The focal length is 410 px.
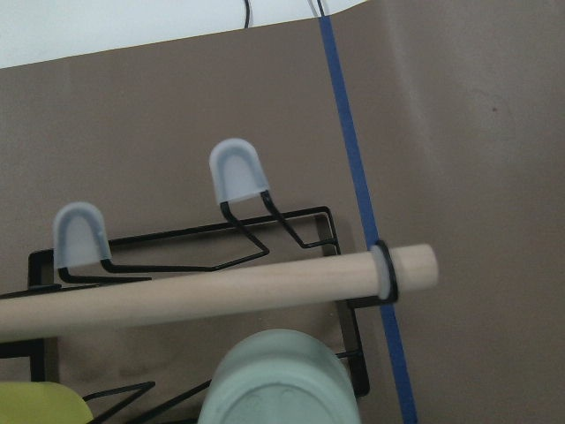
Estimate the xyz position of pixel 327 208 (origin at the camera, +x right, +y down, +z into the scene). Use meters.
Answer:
(0.034, -0.004, 0.308)

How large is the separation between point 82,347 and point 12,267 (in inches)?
3.49

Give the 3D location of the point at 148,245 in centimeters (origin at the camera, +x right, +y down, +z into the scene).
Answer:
(-10.4, 2.4, 31.8)

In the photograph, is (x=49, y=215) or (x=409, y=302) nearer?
(x=409, y=302)

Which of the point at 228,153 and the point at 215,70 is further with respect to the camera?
the point at 215,70

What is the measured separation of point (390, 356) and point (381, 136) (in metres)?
0.169

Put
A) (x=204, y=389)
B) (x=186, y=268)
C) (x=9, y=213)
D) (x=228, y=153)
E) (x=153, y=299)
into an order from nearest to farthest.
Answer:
(x=153, y=299), (x=228, y=153), (x=204, y=389), (x=186, y=268), (x=9, y=213)

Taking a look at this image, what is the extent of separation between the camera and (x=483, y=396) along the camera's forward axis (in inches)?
10.98

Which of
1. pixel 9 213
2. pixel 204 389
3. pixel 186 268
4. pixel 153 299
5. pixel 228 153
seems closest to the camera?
pixel 153 299

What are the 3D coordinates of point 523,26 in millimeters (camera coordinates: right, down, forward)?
(207, -162, 351)

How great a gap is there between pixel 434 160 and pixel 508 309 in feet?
0.401

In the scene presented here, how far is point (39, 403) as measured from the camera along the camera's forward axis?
0.612 ft

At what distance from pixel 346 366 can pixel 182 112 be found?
0.240 meters

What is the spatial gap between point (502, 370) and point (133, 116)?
34.5 cm

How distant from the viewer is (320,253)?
0.308m

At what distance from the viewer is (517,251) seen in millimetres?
303

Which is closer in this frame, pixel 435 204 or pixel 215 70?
pixel 435 204

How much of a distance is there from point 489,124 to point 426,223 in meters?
0.099

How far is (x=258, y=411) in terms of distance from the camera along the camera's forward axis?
155 millimetres

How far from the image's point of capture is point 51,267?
12.41 inches

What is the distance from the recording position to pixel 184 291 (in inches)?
4.93

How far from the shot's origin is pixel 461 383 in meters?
0.282

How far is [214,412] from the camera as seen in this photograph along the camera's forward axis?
15.7 cm
